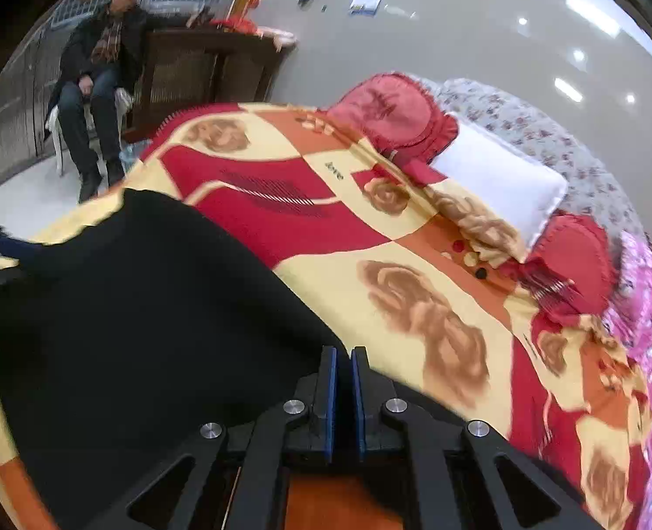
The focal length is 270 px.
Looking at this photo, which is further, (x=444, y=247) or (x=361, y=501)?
(x=444, y=247)

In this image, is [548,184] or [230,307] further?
[548,184]

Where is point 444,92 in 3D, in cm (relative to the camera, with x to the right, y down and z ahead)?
(36.7, -56.3, 67.5)

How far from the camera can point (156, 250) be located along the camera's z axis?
0.629 feet

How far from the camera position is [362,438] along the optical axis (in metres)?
0.062

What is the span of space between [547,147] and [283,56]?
157.6 cm

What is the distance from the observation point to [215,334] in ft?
0.515

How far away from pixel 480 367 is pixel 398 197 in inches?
17.50

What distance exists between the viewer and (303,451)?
58 millimetres

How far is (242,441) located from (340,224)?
0.350 metres

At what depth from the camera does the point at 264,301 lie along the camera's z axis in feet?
0.518

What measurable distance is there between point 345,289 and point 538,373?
0.378 metres

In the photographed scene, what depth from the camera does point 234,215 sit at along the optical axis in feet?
0.752

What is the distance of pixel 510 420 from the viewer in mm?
166

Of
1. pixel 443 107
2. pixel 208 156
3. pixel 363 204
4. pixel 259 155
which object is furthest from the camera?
pixel 443 107

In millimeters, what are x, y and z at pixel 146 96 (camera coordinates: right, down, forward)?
(-960, -913, 984)

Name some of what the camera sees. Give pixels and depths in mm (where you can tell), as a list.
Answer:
- pants (138, 299): 165 mm
- wooden cabinet (195, 70)
- person (94, 80)

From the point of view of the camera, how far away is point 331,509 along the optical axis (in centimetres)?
12.1
